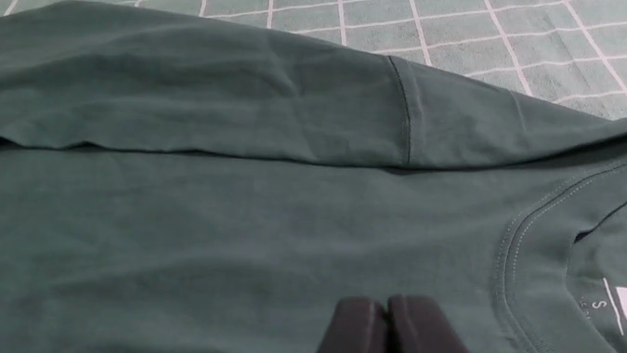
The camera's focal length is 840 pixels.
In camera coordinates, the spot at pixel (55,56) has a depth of 52.0 centimetres.
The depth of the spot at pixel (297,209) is 38.8 centimetres.
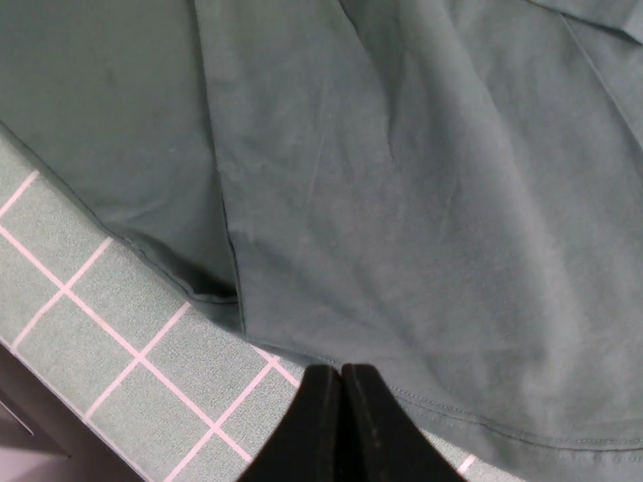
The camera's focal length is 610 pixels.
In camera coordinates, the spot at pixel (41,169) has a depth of 28.9 centimetres.
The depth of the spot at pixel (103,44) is 28.9 centimetres.
